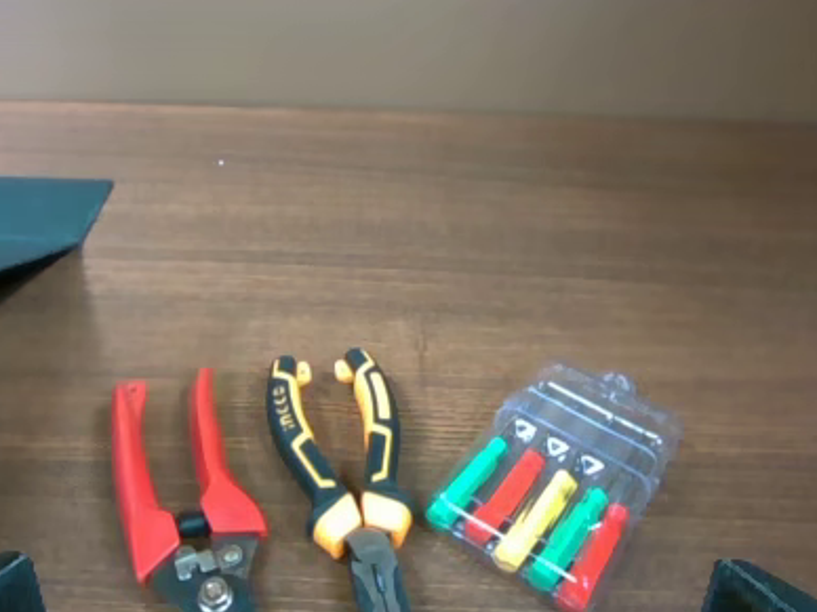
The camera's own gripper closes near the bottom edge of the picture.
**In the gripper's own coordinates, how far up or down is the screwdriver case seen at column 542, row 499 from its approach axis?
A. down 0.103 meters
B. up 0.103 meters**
A

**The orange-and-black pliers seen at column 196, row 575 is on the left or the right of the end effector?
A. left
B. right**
A

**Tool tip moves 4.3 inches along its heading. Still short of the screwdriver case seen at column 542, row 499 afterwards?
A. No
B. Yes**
B

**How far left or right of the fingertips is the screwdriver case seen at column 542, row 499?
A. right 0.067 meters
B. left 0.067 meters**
A

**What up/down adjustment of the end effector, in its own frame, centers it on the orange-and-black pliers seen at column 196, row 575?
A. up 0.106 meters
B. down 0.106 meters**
B

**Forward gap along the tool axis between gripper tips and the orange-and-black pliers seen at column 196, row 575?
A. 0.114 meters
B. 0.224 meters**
A

